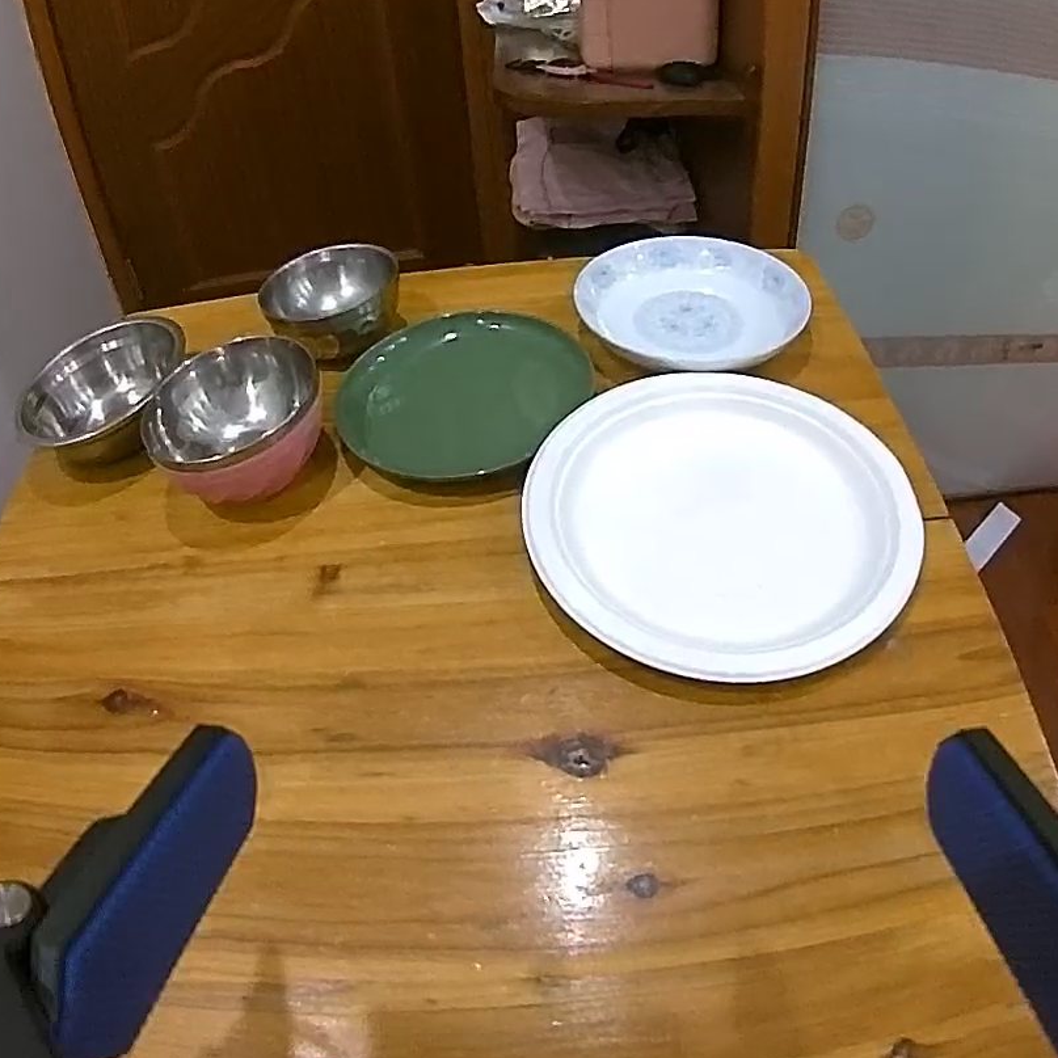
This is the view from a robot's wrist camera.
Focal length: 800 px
Prompt: Is a small rightward camera yaw a good way to centre the large white plate @ x=723, y=543?
Response: yes

Prompt: Which side of centre, right or left, is the only one the part of the large white plate @ x=723, y=543 is absent from?
Response: left

